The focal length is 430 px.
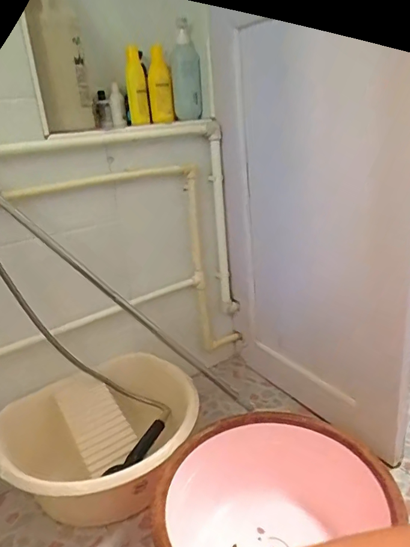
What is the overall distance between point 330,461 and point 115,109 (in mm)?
964

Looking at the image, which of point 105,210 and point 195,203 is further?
point 195,203

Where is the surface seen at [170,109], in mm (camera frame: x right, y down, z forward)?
(-90, -429, 1123)

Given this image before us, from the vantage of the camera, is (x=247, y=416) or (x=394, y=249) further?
(x=394, y=249)

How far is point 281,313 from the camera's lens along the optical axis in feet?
4.528

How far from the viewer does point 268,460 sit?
0.865 meters

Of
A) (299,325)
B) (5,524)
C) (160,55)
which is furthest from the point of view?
(299,325)

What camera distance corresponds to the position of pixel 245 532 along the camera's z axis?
0.823m

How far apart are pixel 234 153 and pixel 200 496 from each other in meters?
0.803

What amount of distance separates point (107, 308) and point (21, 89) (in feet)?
1.596

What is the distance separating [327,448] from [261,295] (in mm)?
549

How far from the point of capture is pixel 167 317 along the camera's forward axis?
1.212 m

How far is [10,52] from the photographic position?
83.7 centimetres

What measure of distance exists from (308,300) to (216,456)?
64.0 cm

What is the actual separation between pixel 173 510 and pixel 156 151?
76.0cm

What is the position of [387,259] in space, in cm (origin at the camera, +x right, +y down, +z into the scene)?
(50.0, -3.7, 117.5)

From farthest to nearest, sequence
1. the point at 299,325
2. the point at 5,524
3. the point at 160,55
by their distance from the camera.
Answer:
the point at 299,325
the point at 160,55
the point at 5,524

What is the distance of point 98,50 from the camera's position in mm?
1044

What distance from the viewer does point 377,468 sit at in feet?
2.464

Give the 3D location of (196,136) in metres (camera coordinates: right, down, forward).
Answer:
(-0.020, -0.343, 1.072)

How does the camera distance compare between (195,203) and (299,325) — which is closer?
(195,203)

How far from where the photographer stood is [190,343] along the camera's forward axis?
49.67 inches

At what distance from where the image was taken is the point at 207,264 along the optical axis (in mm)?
1231
